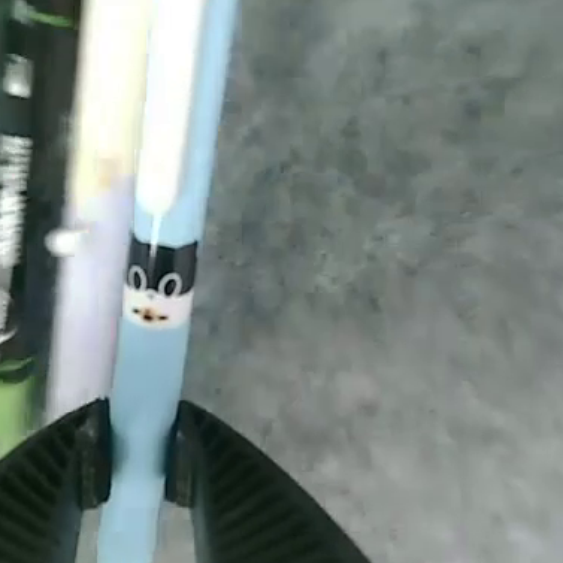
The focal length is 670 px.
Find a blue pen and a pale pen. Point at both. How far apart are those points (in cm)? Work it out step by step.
Blue pen: pixel (163, 226), depth ≈ 11.0 cm
Pale pen: pixel (97, 153), depth ≈ 11.9 cm
Offset in the image plane ≈ 1.8 cm
Depth offset = 11.9 - 11.0 = 0.9 cm
Straight-line distance = √(offset in the image plane² + depth offset²) = √(1.8² + 0.9²) = 2.0 cm
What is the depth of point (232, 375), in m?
0.152
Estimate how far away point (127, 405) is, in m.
0.125
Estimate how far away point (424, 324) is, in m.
0.144
